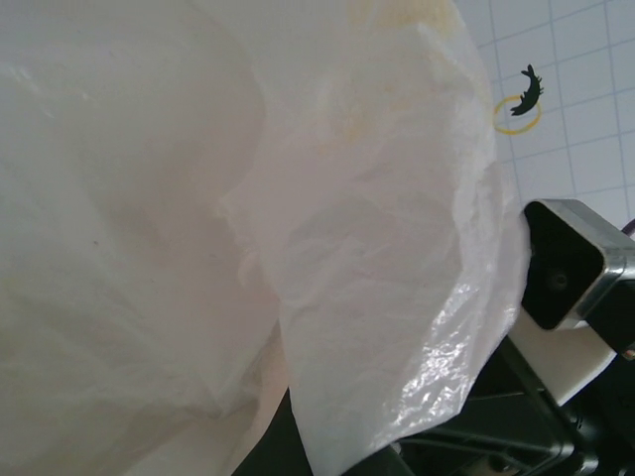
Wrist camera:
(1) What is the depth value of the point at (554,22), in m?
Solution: 0.641m.
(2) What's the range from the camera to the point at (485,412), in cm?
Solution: 13.0cm.
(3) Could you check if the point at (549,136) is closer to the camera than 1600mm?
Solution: Yes.
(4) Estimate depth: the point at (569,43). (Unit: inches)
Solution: 25.1in.
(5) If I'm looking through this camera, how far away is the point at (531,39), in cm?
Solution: 65.6cm.
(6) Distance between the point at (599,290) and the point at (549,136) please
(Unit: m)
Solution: 0.639m.
